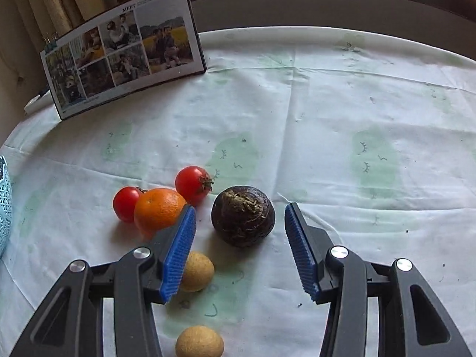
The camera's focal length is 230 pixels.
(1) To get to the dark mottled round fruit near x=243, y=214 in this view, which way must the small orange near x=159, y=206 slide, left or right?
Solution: right
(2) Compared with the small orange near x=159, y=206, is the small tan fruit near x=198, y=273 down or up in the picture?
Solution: down
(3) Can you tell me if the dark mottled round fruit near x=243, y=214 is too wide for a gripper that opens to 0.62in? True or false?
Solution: true
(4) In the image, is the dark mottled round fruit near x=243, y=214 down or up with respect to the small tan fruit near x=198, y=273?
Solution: up
